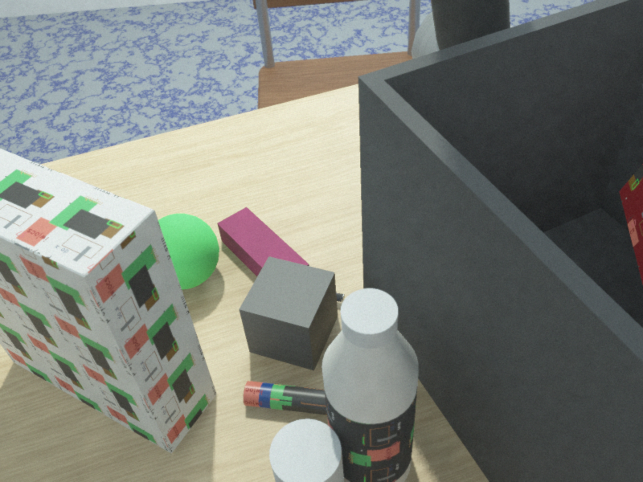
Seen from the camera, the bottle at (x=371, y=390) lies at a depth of 14.0 in.
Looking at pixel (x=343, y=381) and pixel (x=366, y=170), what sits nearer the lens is pixel (x=343, y=381).
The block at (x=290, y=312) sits 19.2 in from the camera.
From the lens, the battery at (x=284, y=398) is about 19.0 in away.
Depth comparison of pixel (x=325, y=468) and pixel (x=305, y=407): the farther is pixel (x=305, y=407).
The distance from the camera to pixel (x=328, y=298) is 20.1 in.
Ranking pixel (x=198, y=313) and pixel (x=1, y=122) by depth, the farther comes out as pixel (x=1, y=122).
